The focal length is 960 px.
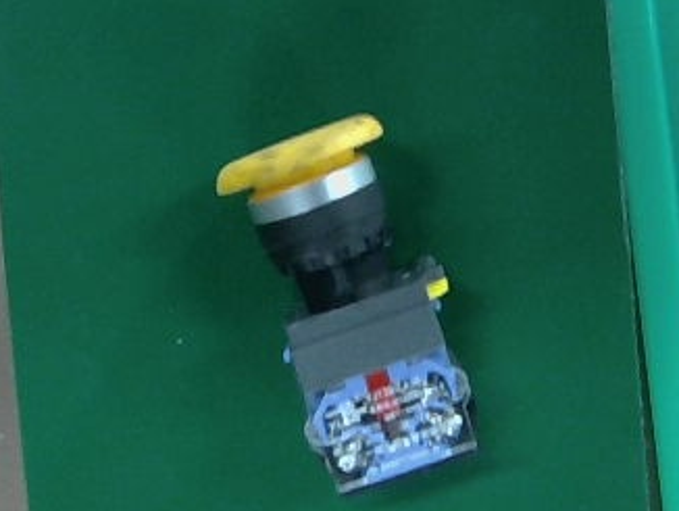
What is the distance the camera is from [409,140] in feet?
0.739

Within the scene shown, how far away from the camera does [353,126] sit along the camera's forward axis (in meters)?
0.198

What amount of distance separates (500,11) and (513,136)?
29mm

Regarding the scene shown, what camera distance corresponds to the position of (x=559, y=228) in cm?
22.8

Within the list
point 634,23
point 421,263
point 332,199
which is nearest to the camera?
point 332,199

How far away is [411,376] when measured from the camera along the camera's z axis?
0.663 ft

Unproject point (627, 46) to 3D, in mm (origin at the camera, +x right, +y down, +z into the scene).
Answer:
(81, -58, 268)

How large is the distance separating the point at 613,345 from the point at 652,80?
84 mm

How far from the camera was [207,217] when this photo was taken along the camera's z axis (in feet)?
0.739

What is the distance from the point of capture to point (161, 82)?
222 mm

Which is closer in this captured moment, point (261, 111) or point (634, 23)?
point (261, 111)

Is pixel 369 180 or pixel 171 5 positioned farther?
pixel 171 5

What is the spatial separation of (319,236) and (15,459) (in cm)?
15.7

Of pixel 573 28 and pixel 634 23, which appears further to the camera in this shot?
pixel 634 23

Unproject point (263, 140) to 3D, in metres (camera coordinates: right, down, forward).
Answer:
(-0.018, -0.027, 0.224)

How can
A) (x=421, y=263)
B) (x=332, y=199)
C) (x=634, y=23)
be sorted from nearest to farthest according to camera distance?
(x=332, y=199), (x=421, y=263), (x=634, y=23)

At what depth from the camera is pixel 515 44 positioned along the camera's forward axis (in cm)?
22.4

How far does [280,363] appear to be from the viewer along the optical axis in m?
0.229

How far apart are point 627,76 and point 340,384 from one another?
0.131 meters

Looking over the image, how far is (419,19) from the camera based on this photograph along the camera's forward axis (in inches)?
8.77

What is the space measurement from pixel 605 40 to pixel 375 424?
4.09 inches

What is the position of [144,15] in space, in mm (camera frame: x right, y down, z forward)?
(-45, -55, 221)

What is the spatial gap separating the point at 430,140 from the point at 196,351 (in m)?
0.074
